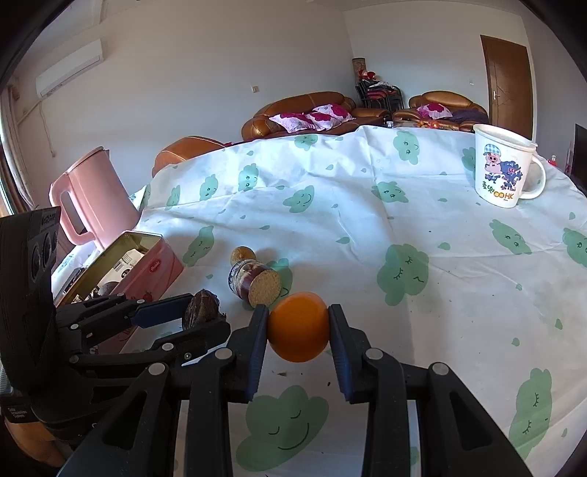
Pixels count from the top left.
3D distance between the cloud-print tablecloth located at 404,206 and the point at 301,277 (inches) = 6.0
3D distance between the point at 363,133 and the point at 397,350 (inches) = 13.3
3D distance between the point at 263,218 and the point at 420,254 (inches) = 7.7
3D distance between the point at 172,225 and the point at 196,407 (inches) = 13.4
the cloud-print tablecloth located at 404,206 compared to the point at 397,350, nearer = point at 397,350
the point at 420,254 depth (from camera) (inches) = 7.0
the point at 301,277 depth value (inches) = 7.7
